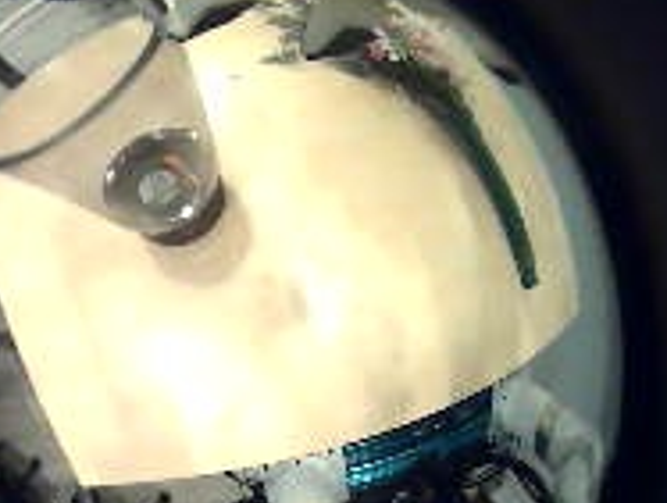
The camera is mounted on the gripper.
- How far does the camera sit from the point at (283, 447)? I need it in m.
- 0.308 m
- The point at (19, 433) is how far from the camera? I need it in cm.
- 48.5 cm
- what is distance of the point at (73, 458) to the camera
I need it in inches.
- 7.3 in
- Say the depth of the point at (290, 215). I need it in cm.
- 34.5 cm
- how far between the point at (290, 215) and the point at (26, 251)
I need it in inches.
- 14.8 in
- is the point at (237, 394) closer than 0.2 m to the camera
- no
